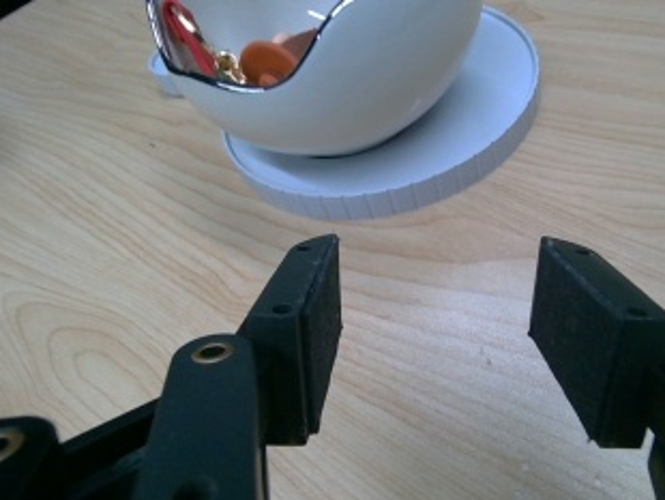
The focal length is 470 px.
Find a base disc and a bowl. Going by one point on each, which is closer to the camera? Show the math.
Base disc: pixel (451, 138), depth: about 20.7 cm
Bowl: pixel (344, 65), depth: about 15.1 cm
Compare the depths: 15.1 < 20.7
Answer: bowl
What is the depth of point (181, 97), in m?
0.302
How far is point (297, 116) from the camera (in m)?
0.165
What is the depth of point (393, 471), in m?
0.144
